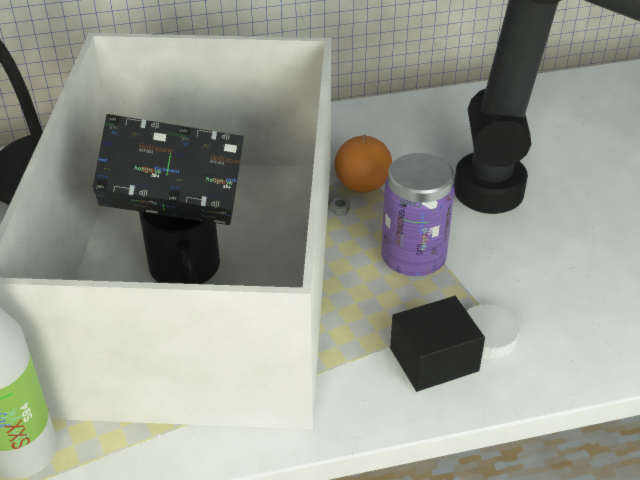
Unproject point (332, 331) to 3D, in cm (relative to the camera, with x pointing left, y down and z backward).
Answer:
(-1.2, 8.9, -90.9)

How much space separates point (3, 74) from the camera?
123.4 centimetres

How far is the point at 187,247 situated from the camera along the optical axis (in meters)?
0.896

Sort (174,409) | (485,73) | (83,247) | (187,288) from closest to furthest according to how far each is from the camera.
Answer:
(187,288) < (174,409) < (83,247) < (485,73)

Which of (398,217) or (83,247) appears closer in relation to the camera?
(398,217)

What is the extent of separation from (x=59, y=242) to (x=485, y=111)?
453mm

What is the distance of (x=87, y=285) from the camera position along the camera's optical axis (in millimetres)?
717

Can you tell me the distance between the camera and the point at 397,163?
0.919 m

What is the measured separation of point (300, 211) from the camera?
1.038 meters

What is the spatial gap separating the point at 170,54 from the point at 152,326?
377mm

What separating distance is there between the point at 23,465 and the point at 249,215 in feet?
1.229

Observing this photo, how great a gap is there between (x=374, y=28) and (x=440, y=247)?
19.26 inches

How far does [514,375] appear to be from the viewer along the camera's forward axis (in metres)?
0.869

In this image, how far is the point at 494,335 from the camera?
88.6cm

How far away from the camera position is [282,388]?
787mm

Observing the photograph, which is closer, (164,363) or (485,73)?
(164,363)

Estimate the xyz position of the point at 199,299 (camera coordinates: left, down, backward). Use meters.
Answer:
(0.093, 0.046, -0.720)

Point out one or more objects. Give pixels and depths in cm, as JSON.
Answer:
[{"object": "jar", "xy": [417, 214], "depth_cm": 90.2}, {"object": "mug", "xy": [180, 248], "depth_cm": 89.9}]
